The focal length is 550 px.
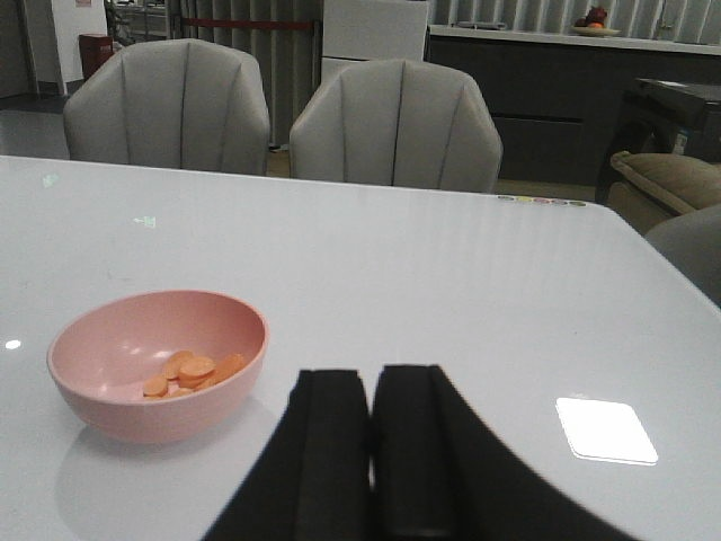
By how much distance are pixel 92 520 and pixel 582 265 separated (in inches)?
21.96

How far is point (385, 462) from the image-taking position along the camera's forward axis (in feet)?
0.265

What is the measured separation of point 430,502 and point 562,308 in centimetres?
52.1

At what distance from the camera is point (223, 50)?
1361 mm

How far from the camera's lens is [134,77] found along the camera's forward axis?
132.9 centimetres

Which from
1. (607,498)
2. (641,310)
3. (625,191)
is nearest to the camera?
(607,498)

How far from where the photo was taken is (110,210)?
73.0 cm

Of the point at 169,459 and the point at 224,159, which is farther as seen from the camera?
the point at 224,159

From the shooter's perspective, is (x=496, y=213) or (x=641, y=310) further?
(x=496, y=213)

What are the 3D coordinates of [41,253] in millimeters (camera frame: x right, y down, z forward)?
(-339, -5, 600)

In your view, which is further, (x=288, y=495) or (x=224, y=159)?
(x=224, y=159)

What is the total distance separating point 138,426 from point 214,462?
0.061 m

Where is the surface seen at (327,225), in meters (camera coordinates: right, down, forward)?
(-0.040, -0.041, 0.727)

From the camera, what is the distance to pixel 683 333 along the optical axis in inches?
20.75

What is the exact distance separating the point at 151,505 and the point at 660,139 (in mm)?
1814

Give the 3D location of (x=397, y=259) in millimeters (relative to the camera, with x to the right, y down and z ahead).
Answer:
(46, 3, 642)

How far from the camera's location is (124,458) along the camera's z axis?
1.116 feet

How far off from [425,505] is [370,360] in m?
0.383

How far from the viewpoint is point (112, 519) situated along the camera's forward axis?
0.986 feet

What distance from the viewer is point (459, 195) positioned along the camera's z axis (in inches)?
34.96

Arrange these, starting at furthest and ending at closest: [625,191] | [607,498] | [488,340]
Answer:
[625,191], [488,340], [607,498]

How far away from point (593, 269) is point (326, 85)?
822 millimetres

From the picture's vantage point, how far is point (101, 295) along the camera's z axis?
0.523 m
